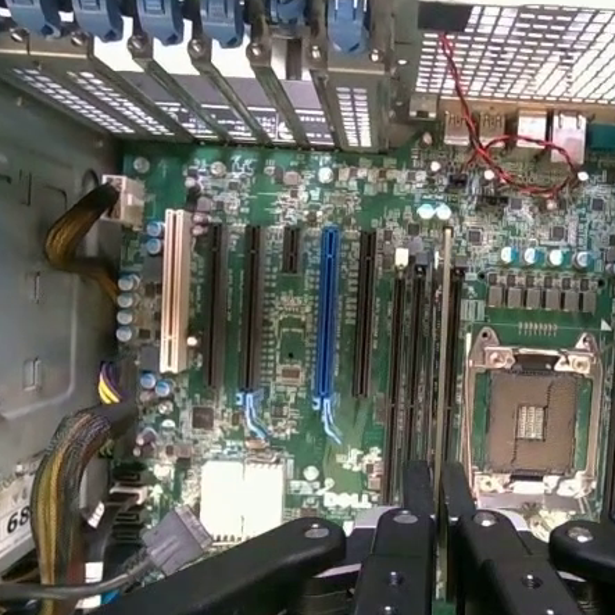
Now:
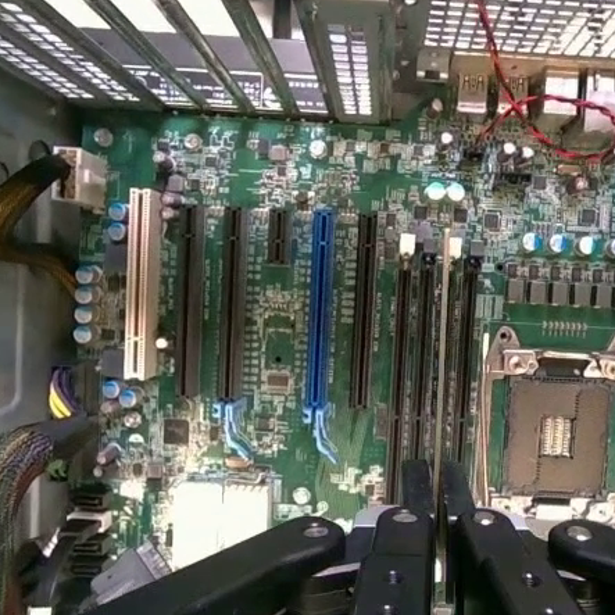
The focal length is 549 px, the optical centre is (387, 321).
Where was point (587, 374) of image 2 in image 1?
[558, 368]
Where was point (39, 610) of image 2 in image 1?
[93, 564]
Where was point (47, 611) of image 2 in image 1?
[99, 566]
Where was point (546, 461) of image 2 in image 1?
[522, 443]
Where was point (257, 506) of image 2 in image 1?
[273, 482]
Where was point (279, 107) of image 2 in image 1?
[292, 139]
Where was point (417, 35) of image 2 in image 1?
[409, 84]
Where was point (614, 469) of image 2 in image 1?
[581, 451]
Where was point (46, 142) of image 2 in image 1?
[95, 170]
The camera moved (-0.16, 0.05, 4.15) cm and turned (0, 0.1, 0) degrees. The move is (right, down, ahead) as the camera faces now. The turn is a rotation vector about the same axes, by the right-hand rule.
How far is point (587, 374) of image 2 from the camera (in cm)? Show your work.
Same point in image 1: (558, 368)
Lens distortion: small
With the camera's turn undone = (558, 368) rotated by (0, -0.1, 0) degrees = (557, 368)
Parallax in x = 557 - 587 = -30 px
Pixels from centre = 557 - 387 = 170 px
Depth = (focal length * move right - pixels from centre * move ahead) / parallax = (549 * (-0.16) - 170 * 4.15) / (-30) = (-87.84 - 705.5) / (-30) = -793.34 / (-30) = 26.4 cm
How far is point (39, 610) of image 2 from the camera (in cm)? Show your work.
Same point in image 1: (93, 564)
Lens distortion: small
With the camera's turn undone = (93, 564) rotated by (0, -0.1, 0) degrees = (92, 564)
Parallax in x = 92 - 39 = 53 px
Pixels from centre = 92 - 387 = -295 px
Depth = (focal length * move right - pixels from centre * move ahead) / parallax = (549 * (-0.16) - (-295) * 4.15) / 53 = (-87.84 - (-1224.25)) / 53 = 1136.41 / 53 = 21.4 cm
